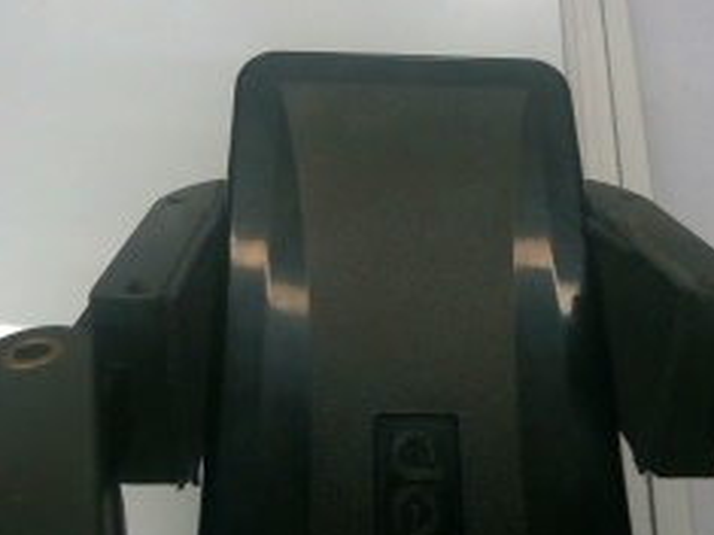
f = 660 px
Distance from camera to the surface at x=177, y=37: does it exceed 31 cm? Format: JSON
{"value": false}

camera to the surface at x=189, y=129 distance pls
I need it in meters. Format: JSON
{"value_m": 0.168}

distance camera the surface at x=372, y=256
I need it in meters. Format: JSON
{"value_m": 0.084}

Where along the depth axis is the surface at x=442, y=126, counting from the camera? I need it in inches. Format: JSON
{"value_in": 3.6}

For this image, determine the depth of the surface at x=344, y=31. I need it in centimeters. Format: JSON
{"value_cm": 17.9}

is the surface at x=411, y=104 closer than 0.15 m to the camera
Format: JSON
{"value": true}

